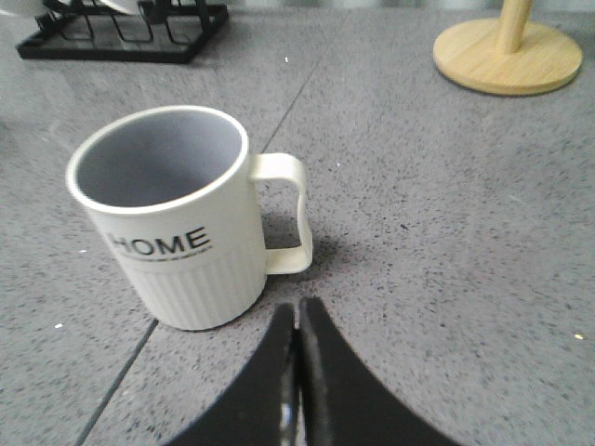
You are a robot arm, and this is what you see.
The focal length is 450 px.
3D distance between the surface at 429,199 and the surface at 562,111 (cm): 15.3
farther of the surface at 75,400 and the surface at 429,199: surface at 429,199
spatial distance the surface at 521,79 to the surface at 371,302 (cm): 25.3
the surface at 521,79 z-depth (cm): 38.3
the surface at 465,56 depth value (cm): 41.9
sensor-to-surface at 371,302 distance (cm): 25.1
